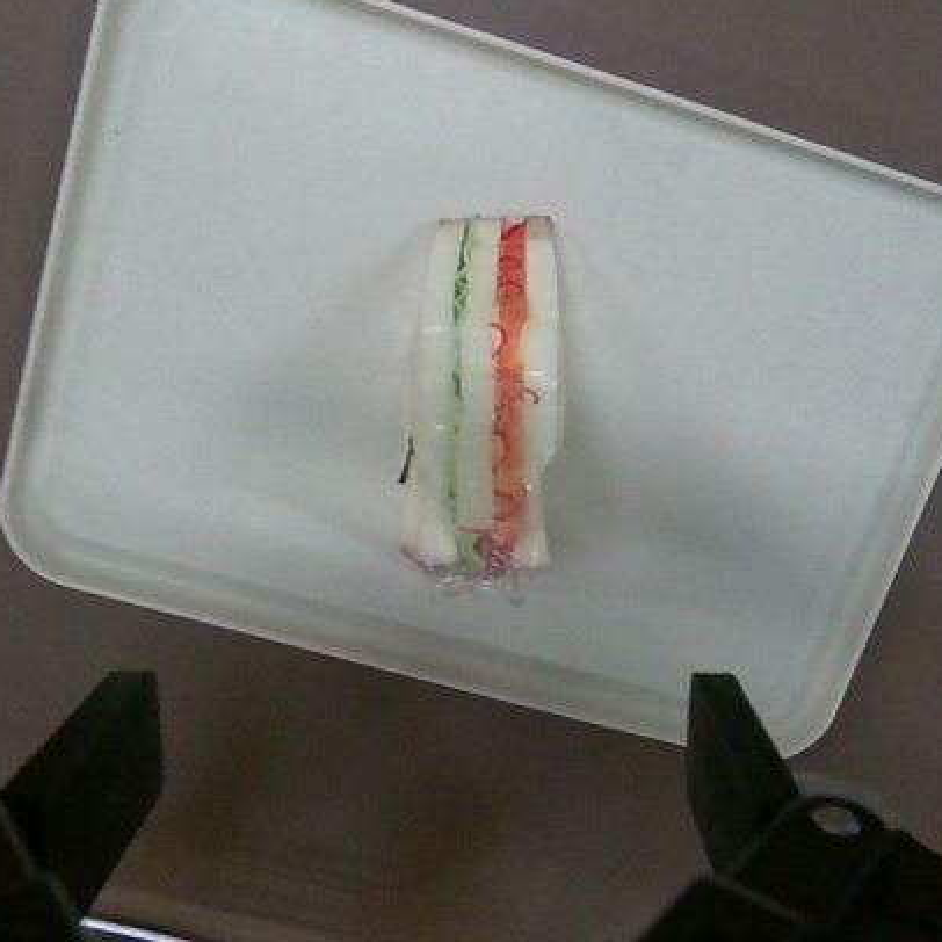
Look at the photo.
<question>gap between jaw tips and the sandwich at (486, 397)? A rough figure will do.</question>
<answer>15 cm</answer>
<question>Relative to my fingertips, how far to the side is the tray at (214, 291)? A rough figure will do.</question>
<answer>Left: 10 cm</answer>
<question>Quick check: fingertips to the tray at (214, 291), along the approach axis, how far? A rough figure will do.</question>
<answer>22 cm</answer>
